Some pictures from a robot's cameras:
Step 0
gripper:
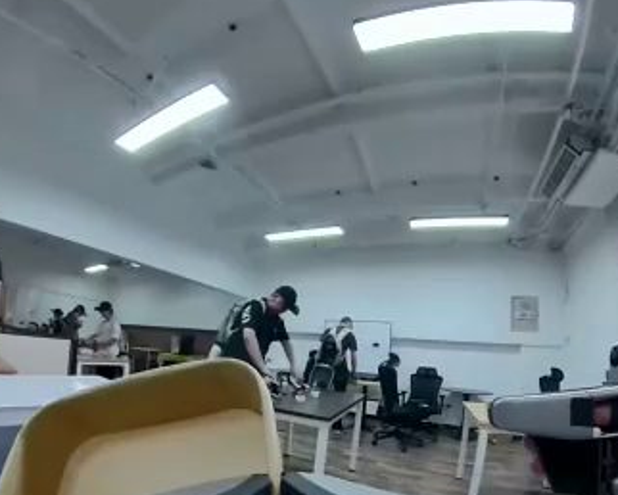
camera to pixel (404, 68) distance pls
2.65 m
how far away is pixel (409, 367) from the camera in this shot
4.74 m
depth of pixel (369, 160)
3.87 m
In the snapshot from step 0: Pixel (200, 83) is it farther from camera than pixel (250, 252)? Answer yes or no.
no
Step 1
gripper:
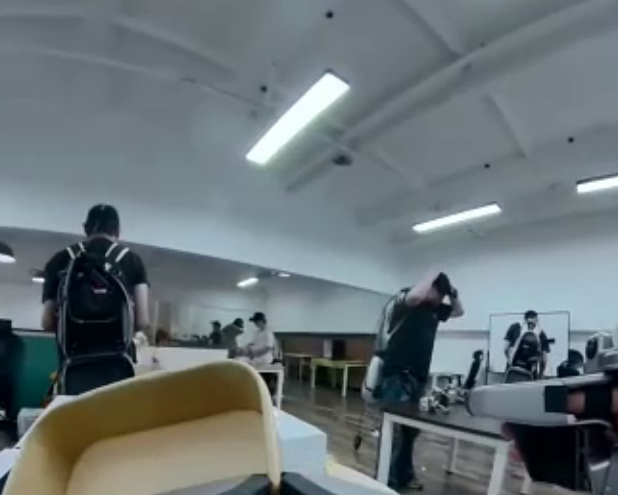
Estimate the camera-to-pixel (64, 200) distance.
2.76 m
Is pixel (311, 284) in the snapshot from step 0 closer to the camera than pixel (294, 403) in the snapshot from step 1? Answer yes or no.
no
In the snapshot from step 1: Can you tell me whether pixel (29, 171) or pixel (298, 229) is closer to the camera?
pixel (29, 171)
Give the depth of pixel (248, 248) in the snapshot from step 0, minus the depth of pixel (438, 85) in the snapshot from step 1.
3.54 m
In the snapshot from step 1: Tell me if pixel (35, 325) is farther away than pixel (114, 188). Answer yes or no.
yes
